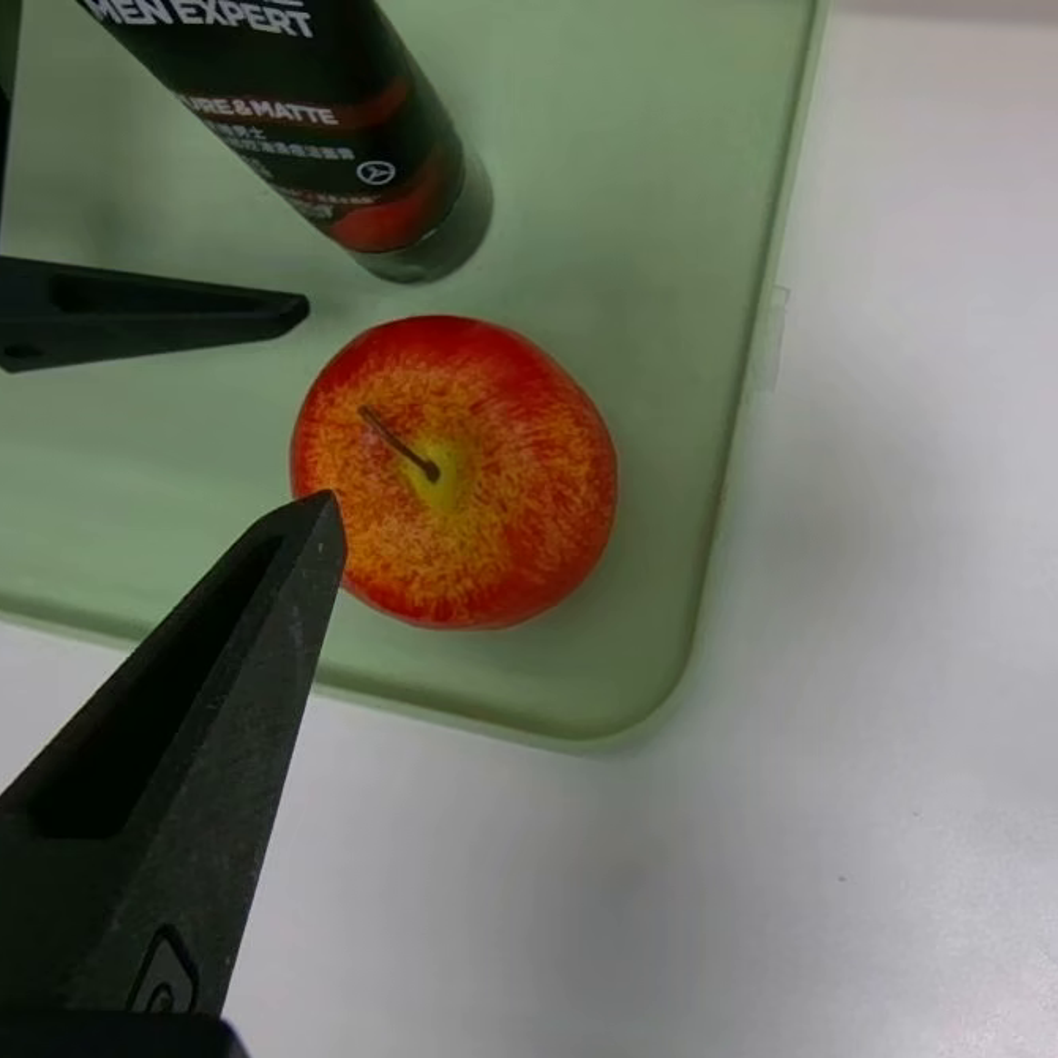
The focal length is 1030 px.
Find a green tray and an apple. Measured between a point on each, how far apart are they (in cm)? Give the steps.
Green tray: at (33, 499), depth ~ 33.2 cm
Apple: at (453, 439), depth ~ 23.5 cm
Difference across the image ~ 15.5 cm
Depth difference = 33.2 - 23.5 = 9.7 cm
Distance = sqrt(difference across the image**2 + depth difference**2) = sqrt(15.5**2 + 9.7**2) = 18.3 cm
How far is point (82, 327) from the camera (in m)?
0.25
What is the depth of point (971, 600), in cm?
27.4
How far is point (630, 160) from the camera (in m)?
0.30
